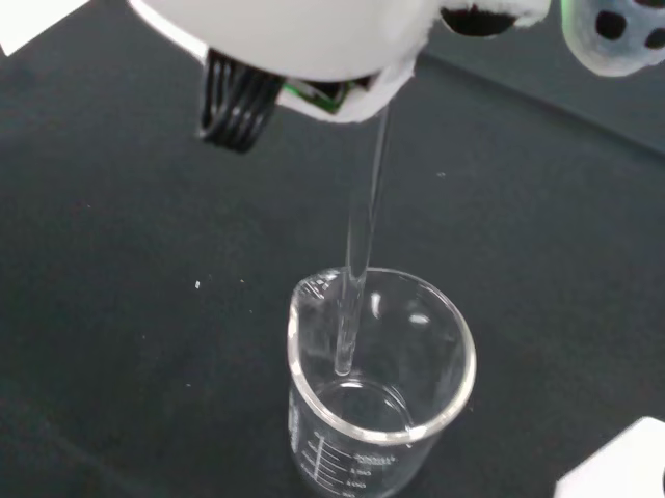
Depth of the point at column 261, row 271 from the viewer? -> I'd say 0.356 meters.
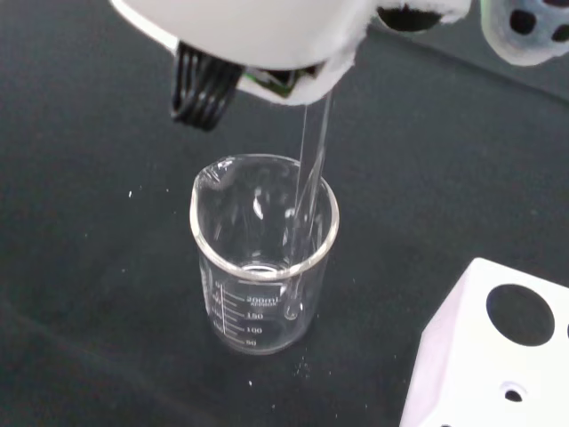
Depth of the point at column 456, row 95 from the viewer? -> I'd say 0.439 meters.
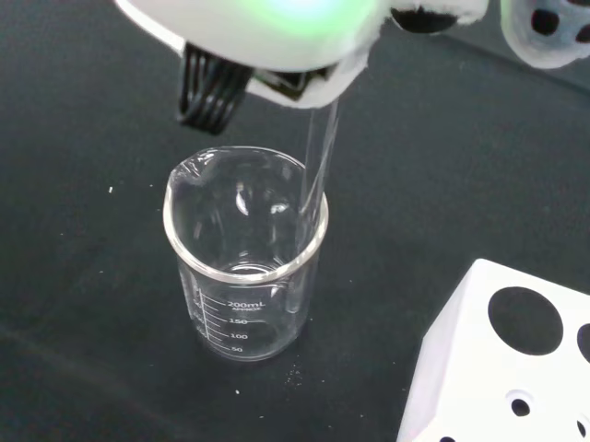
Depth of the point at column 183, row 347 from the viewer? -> I'd say 0.297 meters.
